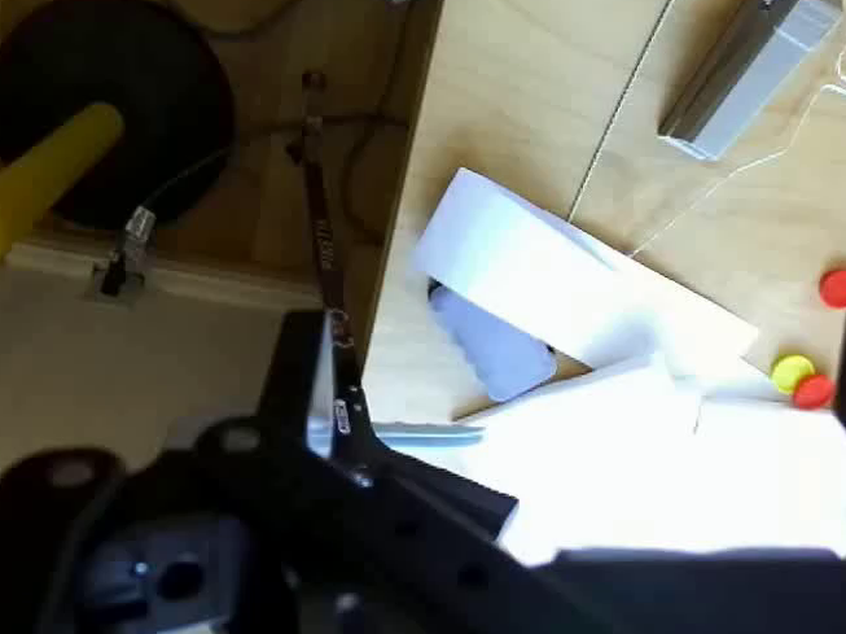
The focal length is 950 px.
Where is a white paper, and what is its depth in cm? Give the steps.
Location: (529, 269)
Opposite edges: (558, 349), (613, 249)
Size in the image = √((613 - 558)² + (349 - 249)²) = 114 px
Real size ≈ 8.4 cm
Depth = focal length · real size / size in the image = 950 · 8.4 / 114 = 70.0 cm
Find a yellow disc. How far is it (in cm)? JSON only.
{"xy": [794, 366], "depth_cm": 73.0}
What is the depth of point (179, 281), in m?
1.438
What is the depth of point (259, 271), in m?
1.497
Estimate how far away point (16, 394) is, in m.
1.157
